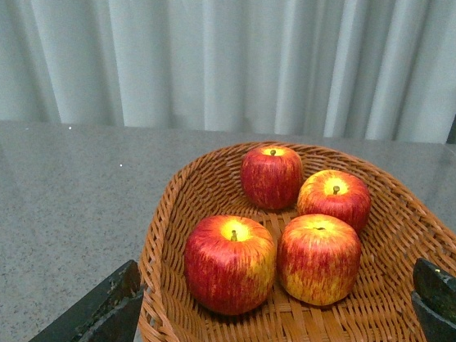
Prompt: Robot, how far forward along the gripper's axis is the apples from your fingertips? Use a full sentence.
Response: Projected onto the approach axis, the distance from the fingertips to the apples comes to 87 millimeters.

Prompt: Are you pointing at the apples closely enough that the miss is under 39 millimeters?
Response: no

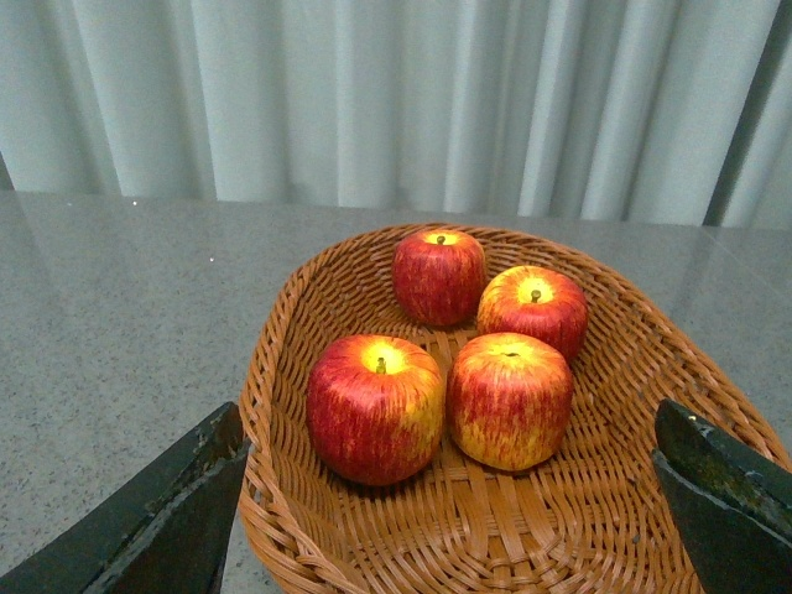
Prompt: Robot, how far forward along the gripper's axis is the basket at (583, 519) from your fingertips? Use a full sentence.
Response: Projected onto the approach axis, the distance from the fingertips to the basket at (583, 519) comes to 76 millimeters.

